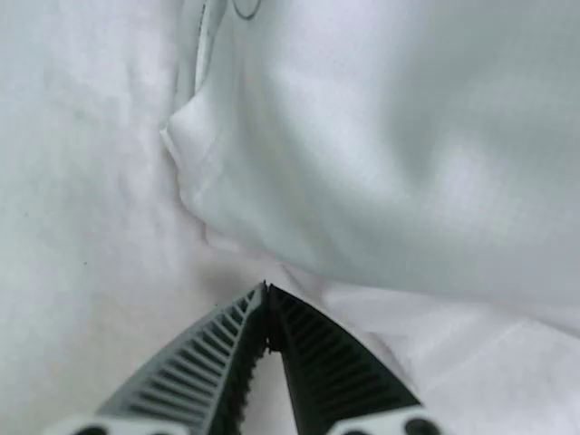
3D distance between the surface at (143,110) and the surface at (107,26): 0.046 m
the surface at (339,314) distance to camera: 0.139 m
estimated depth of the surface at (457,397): 0.129 m
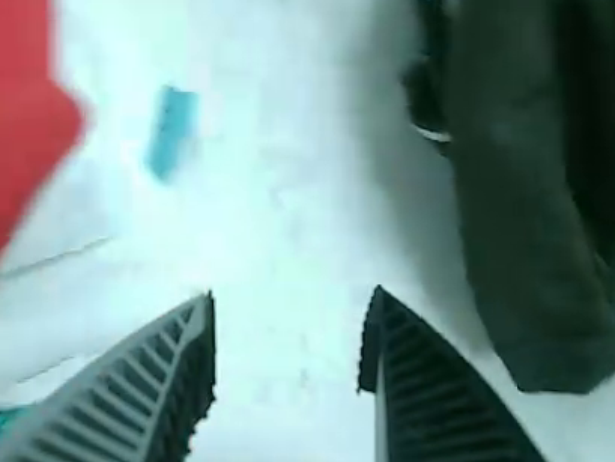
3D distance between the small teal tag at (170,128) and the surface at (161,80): 0.020 m
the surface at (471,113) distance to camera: 0.199 m
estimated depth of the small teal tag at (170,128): 0.239 m
